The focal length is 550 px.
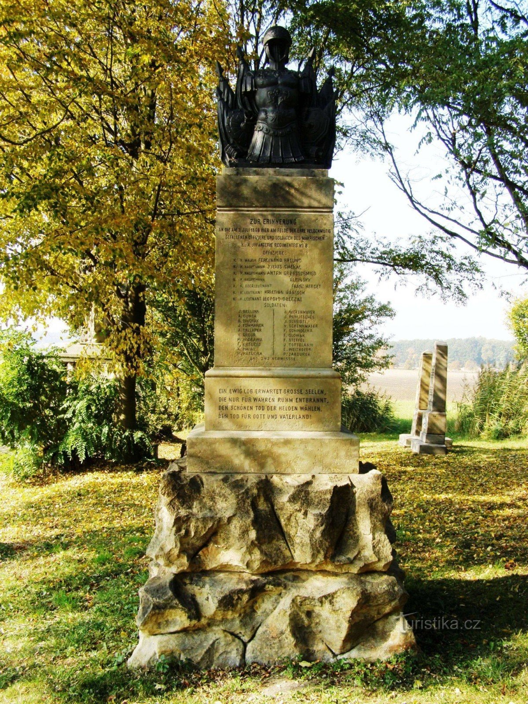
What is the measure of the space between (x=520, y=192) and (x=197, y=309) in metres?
7.01

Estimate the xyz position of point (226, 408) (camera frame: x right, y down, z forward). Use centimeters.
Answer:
(-28, 43, 412)

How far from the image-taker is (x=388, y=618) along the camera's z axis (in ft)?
12.2

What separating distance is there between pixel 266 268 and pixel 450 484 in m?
6.60

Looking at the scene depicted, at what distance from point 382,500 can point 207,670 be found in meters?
1.59

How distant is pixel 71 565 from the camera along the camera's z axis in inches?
219

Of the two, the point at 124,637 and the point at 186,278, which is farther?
the point at 186,278

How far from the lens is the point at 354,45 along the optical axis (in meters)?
10.9

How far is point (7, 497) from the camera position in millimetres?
8703

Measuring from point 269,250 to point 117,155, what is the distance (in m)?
4.94

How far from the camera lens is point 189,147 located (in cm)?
815

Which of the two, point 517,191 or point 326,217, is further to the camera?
point 517,191

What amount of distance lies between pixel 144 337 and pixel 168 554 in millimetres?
5742

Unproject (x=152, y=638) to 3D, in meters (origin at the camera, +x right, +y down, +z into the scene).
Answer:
(-0.74, 1.91, 3.65)

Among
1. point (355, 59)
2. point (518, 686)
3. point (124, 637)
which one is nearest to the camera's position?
point (518, 686)

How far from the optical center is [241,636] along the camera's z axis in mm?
3670

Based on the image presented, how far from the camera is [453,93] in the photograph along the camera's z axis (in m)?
7.94

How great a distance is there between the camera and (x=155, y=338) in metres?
9.34

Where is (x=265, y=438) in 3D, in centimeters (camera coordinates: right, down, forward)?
(1, 63, 397)

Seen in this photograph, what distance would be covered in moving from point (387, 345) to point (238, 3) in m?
9.89

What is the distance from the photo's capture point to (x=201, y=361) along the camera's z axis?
42.3ft

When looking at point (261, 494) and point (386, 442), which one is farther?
point (386, 442)

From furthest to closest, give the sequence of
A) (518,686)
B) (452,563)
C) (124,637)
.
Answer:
(452,563), (124,637), (518,686)
